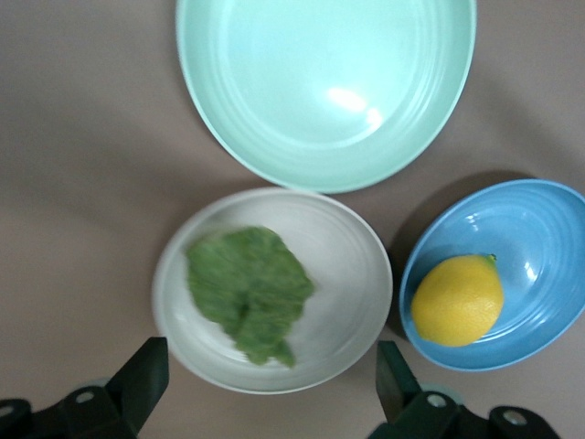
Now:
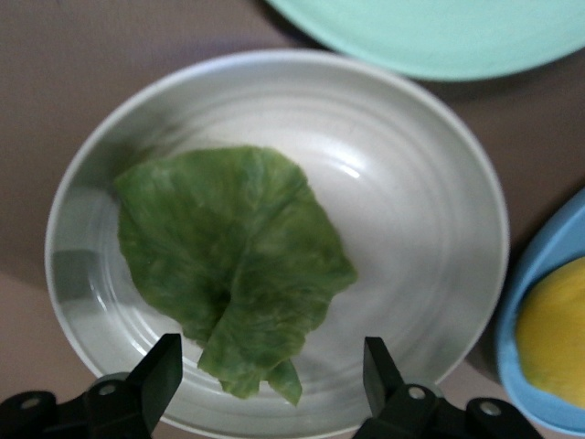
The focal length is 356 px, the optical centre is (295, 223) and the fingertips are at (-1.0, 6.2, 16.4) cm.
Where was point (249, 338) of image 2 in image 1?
[261, 329]
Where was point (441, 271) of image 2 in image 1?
[363, 281]
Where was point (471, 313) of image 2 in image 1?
[381, 302]
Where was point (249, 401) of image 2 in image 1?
[265, 370]
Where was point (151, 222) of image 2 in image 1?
[204, 271]
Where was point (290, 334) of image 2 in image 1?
[283, 324]
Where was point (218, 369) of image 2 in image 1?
[245, 348]
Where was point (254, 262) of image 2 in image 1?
[259, 286]
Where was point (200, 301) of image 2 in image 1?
[232, 310]
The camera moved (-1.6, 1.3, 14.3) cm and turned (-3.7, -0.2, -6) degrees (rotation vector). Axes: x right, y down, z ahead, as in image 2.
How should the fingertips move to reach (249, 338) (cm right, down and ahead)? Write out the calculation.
Match in image 1: (261, 329)
Lens distortion: small
Corrected for the turn = (261, 329) rotated by (3.7, 0.2, 6) degrees = (253, 300)
Disparity in y = 300 − 338 = -38 px
Pixels from centre = 300 − 223 = 77 px
Depth = (focal length × move down − pixels from centre × move ahead) ÷ disparity = (356 × 1.3 − 77 × 14.3) ÷ (-38) = (462.8 − 1101.1) ÷ (-38) = -638.3 ÷ (-38) = 16.8 cm
Right of the camera = (x − centre x) × depth ÷ focal length = (249 − 295) × 16.8 ÷ 356 = -2.2 cm
Down from the camera = (y − centre y) × depth ÷ focal length = (338 − 223) × 16.8 ÷ 356 = 5.4 cm
From the fingertips = (right, down, depth) − fingertips = (-2.2, 5.4, 16.8) − (-1.0, 6.2, 16.4) = (-1.2, -0.8, 0.4) cm
If I closed now, would that point be between the fingertips? yes
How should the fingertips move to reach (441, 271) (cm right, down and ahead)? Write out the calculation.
Match in image 1: (363, 281)
Lens distortion: small
Corrected for the turn = (363, 281) rotated by (3.7, 0.2, 6) degrees = (358, 264)
Disparity in x = 358 − 441 = -83 px
Pixels from centre = 358 − 295 = 63 px
Depth = (focal length × move right − pixels from centre × move ahead) ÷ disparity = (356 × (-1.6) − 63 × 14.3) ÷ (-83) = (-569.6 − 900.9) ÷ (-83) = -1470.5 ÷ (-83) = 17.7 cm
Right of the camera = (x − centre x) × depth ÷ focal length = (441 − 295) × 17.7 ÷ 356 = 7.3 cm
Down from the camera = (y − centre y) × depth ÷ focal length = (271 − 223) × 17.7 ÷ 356 = 2.4 cm
From the fingertips = (right, down, depth) − fingertips = (7.3, 2.4, 17.7) − (-1.0, 6.2, 16.4) = (8.3, -3.8, 1.3) cm
If I closed now, would that point be between the fingertips? no
